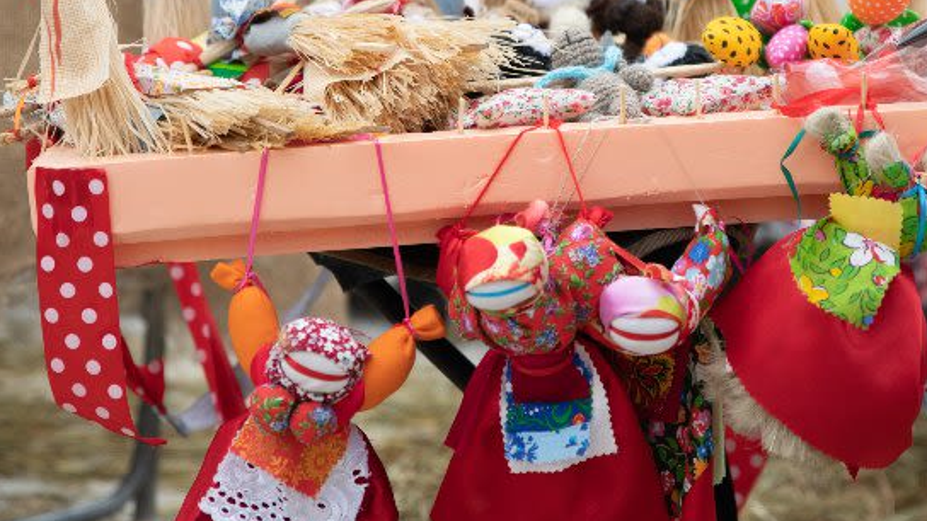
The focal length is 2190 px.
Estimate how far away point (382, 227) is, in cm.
160.5
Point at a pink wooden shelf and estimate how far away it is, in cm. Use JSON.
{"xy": [464, 166], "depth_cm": 157.9}
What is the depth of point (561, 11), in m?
1.977
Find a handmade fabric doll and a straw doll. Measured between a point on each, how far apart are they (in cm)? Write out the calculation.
Handmade fabric doll: pixel (839, 312), depth ≈ 156.7 cm
Straw doll: pixel (67, 2), depth ≈ 158.3 cm
Gap in the image plane ≈ 59.9 cm
Depth gap = 158.3 - 156.7 = 1.6 cm
Total distance = √(gap in the image plane² + depth gap²) = √(59.9² + 1.6²) = 59.9 cm
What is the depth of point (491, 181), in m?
1.576
